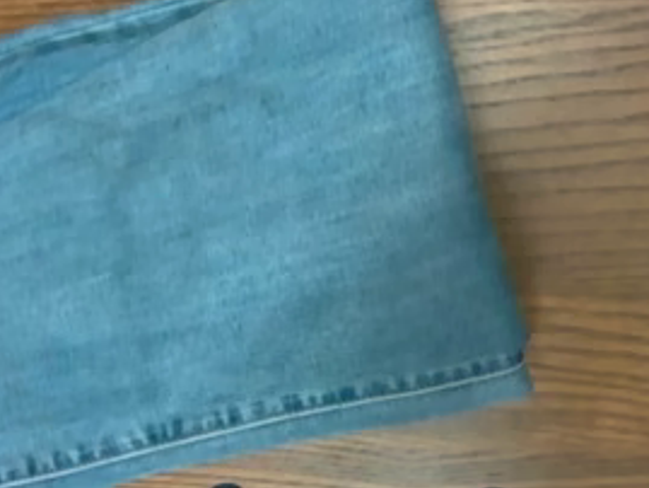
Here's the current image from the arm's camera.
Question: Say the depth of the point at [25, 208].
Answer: approximately 356 mm

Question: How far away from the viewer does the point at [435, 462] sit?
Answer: approximately 358 mm

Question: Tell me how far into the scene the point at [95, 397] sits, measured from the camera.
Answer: approximately 361 mm

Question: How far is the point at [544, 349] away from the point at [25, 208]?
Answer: approximately 240 mm

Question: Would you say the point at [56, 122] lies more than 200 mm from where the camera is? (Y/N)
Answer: Y

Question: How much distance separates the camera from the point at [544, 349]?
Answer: approximately 342 mm

